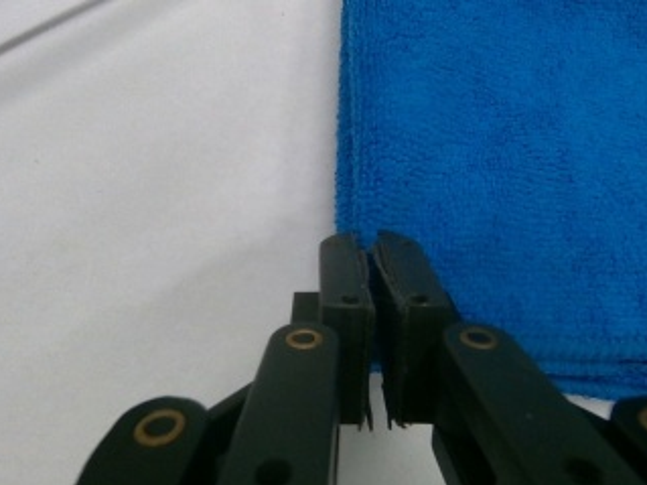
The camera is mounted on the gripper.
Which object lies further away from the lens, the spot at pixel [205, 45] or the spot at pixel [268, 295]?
spot at pixel [205, 45]
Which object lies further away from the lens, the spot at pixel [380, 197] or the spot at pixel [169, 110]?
spot at pixel [169, 110]
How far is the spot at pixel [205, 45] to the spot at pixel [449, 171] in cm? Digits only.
9.0
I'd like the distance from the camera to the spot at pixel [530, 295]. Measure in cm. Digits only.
10.8
